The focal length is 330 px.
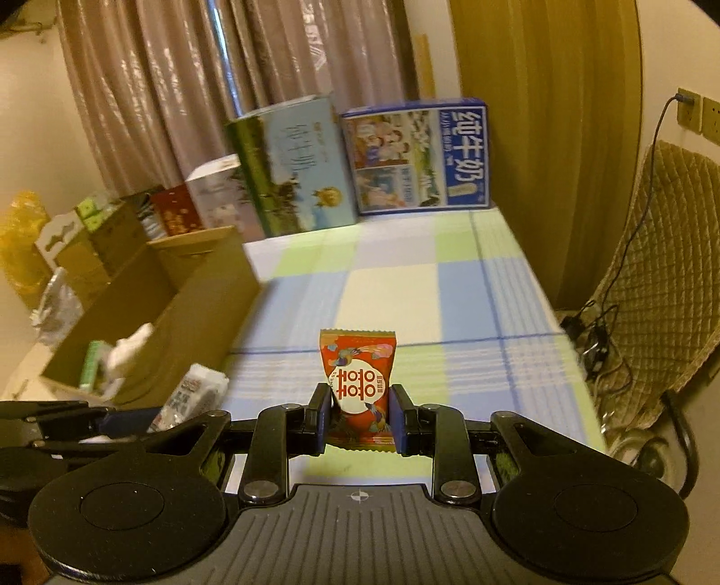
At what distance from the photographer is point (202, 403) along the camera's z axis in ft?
0.643

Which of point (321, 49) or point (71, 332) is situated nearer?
point (71, 332)

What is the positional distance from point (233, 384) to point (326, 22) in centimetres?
144.9

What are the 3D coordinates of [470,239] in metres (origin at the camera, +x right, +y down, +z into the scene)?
(0.200, -0.131, 0.579)

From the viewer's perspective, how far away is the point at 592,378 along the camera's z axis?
641 millimetres

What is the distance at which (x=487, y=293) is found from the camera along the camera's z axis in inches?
18.43

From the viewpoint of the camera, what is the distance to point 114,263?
3.630 feet

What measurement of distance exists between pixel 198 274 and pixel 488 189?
0.557m

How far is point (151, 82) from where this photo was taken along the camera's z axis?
3.790ft

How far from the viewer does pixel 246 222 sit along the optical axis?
2.255ft

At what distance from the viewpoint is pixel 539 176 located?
0.679 meters

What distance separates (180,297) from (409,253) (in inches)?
14.84

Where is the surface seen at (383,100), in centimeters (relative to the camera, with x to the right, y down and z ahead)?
(10.7, -94.7, 129.6)

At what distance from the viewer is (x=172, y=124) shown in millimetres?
1309

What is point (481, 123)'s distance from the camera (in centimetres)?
53.1

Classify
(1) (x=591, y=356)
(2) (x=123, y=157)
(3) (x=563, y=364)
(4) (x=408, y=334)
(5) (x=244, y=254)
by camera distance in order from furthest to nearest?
(2) (x=123, y=157)
(1) (x=591, y=356)
(5) (x=244, y=254)
(4) (x=408, y=334)
(3) (x=563, y=364)

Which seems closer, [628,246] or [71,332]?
[71,332]

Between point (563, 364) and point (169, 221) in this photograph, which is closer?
point (563, 364)

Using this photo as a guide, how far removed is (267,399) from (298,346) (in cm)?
9.1

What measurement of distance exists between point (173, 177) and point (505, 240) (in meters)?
1.651

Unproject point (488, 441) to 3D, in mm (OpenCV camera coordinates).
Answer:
(36, 36, 83)

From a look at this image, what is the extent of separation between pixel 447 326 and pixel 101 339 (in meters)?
0.537

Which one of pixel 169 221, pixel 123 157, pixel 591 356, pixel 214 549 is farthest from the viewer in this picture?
pixel 123 157
